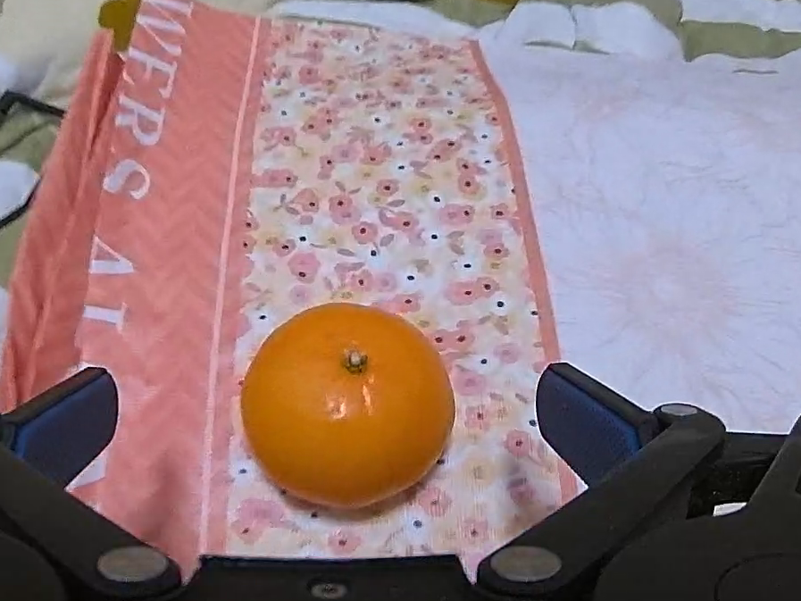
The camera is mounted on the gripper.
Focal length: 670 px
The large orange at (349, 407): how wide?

5.7 cm

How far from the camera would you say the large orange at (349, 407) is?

16.5 cm

